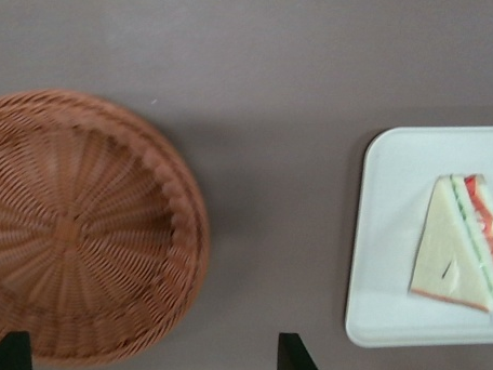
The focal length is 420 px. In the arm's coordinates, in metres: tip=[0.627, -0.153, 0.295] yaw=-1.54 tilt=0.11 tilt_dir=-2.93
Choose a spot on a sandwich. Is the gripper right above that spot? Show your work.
Sandwich: pixel (467, 246)
Spot straight below the gripper: (169, 186)
Gap right in the image ~ 0.304 m
Gap up in the image ~ -0.065 m
Image right, in the arm's axes = (cos(yaw), sin(yaw)) = (cos(-1.54), sin(-1.54)) = (0.031, -1.000)
Image up, in the arm's axes = (-sin(yaw), cos(yaw)) = (1.000, 0.031)
Move = gap right * image right + gap up * image up = 0.304 * (0.031, -1.000) + (-0.065) * (1.000, 0.031) = (-0.056, -0.306) m
Goal = tip + move = (0.627, -0.153) + (-0.056, -0.306) = (0.571, -0.459) m
Distance to move = sqrt((-0.056)**2 + (-0.306)**2) = 0.311 m
Lined up (within 0.02 m)? 0.311 >= 0.02, so no
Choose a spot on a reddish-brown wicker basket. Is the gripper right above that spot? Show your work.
Reddish-brown wicker basket: pixel (57, 225)
Spot straight below the gripper: (169, 186)
Gap right in the image ~ -0.123 m
Gap up in the image ~ -0.049 m
Image right, in the arm's axes = (cos(yaw), sin(yaw)) = (cos(-1.54), sin(-1.54)) = (0.031, -1.000)
Image up, in the arm's axes = (-sin(yaw), cos(yaw)) = (1.000, 0.031)
Move = gap right * image right + gap up * image up = -0.123 * (0.031, -1.000) + (-0.049) * (1.000, 0.031) = (-0.053, 0.121) m
Goal = tip + move = (0.627, -0.153) + (-0.053, 0.121) = (0.574, -0.032) m
Distance to move = sqrt((-0.053)**2 + 0.121**2) = 0.132 m
Lined up (within 0.02 m)? 0.132 >= 0.02, so no
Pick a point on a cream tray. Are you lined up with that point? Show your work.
Cream tray: pixel (386, 265)
Spot straight below the gripper: (169, 186)
Gap right in the image ~ 0.250 m
Gap up in the image ~ -0.108 m
Image right, in the arm's axes = (cos(yaw), sin(yaw)) = (cos(-1.54), sin(-1.54)) = (0.031, -1.000)
Image up, in the arm's axes = (-sin(yaw), cos(yaw)) = (1.000, 0.031)
Move = gap right * image right + gap up * image up = 0.250 * (0.031, -1.000) + (-0.108) * (1.000, 0.031) = (-0.100, -0.253) m
Goal = tip + move = (0.627, -0.153) + (-0.100, -0.253) = (0.527, -0.406) m
Distance to move = sqrt((-0.100)**2 + (-0.253)**2) = 0.272 m
Lined up (within 0.02 m)? 0.272 >= 0.02, so no
